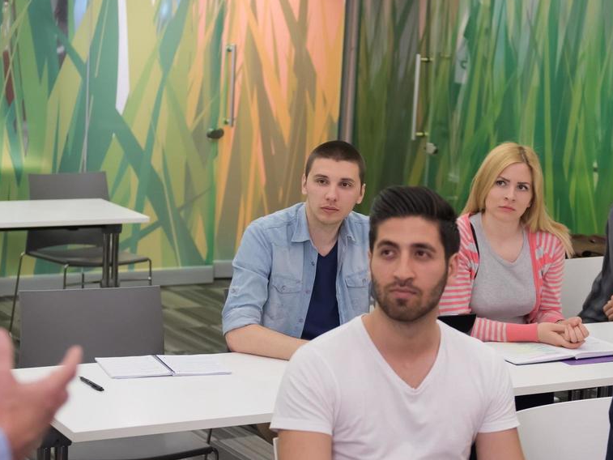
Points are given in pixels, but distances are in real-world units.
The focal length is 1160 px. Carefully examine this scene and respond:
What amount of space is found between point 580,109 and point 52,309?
3.88 metres

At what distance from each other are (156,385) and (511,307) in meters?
1.49

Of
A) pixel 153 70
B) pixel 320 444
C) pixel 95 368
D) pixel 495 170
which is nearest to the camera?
pixel 320 444

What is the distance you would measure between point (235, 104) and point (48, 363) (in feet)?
16.5

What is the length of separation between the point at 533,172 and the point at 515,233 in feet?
0.74

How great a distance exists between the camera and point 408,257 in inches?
97.9

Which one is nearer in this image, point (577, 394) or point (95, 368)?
point (95, 368)

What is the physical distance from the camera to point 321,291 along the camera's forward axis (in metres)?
3.83

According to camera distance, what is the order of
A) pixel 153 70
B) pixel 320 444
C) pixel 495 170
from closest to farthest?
1. pixel 320 444
2. pixel 495 170
3. pixel 153 70

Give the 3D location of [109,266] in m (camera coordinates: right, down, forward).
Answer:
(-1.06, 0.19, 6.23)

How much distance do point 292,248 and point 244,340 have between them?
0.37 m

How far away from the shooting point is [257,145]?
28.2 ft

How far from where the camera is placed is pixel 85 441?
317 centimetres

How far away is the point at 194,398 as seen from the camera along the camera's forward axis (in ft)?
9.98

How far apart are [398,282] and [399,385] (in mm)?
212

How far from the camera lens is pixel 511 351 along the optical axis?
372 centimetres

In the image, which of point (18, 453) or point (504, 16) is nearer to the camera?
point (18, 453)

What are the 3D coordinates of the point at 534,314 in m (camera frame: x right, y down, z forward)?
(0.81, 0.30, 4.20)

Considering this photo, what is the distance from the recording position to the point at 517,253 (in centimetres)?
416

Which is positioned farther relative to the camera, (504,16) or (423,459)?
(504,16)

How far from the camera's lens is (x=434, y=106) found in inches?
310

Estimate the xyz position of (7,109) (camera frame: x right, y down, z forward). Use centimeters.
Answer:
(-195, -78, 751)

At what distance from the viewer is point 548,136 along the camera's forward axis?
22.5ft
